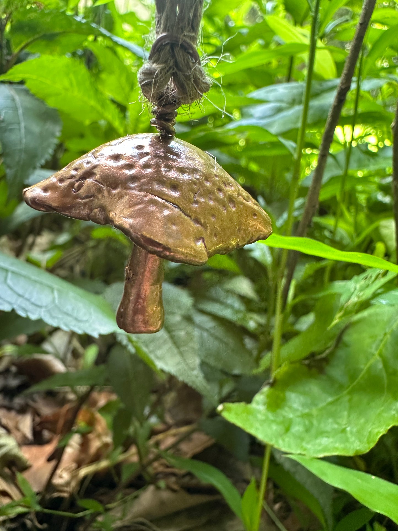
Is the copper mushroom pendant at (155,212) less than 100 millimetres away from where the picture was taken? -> Yes.
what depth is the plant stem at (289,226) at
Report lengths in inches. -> That's 5.5 inches.
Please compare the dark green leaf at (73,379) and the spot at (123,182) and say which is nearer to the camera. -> That would be the spot at (123,182).
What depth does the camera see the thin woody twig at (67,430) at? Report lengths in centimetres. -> Roughly 18.7 centimetres from the viewpoint.
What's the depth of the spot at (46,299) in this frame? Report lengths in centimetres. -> About 13.1 centimetres from the camera.
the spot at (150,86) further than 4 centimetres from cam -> Yes.
